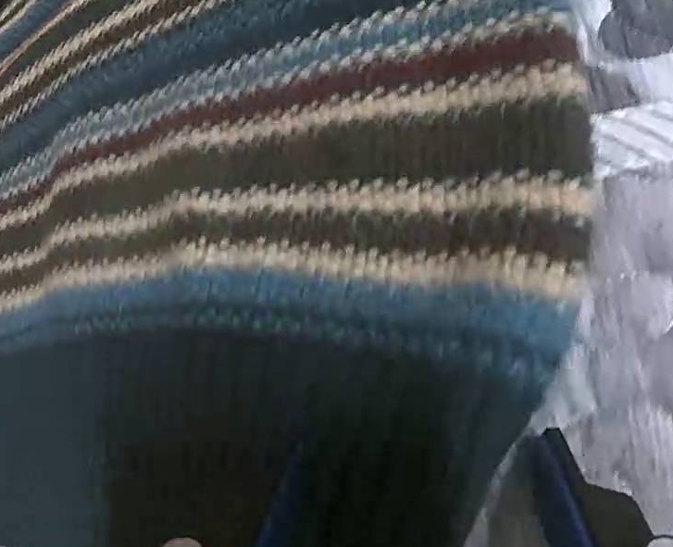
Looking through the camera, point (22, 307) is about 226mm away.
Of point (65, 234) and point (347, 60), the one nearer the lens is point (347, 60).
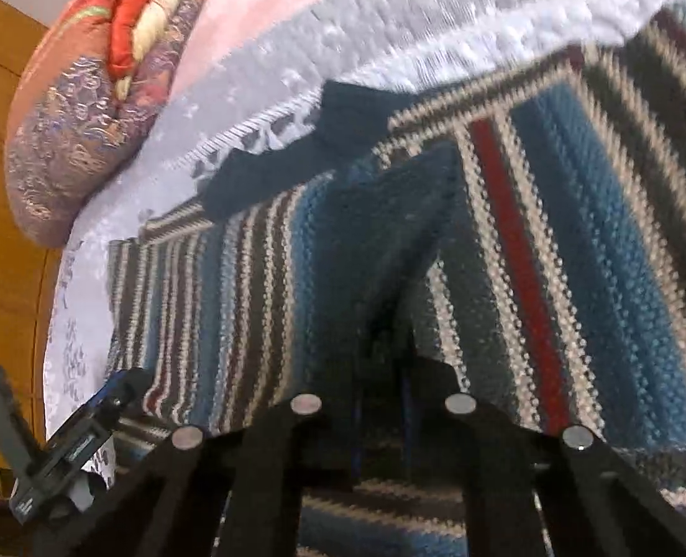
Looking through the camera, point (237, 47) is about 404mm away.
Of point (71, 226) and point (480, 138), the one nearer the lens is point (480, 138).
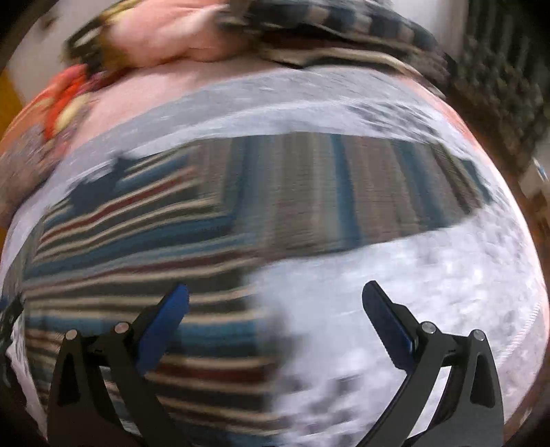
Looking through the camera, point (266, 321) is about 169mm away.
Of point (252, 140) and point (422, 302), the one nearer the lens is point (422, 302).
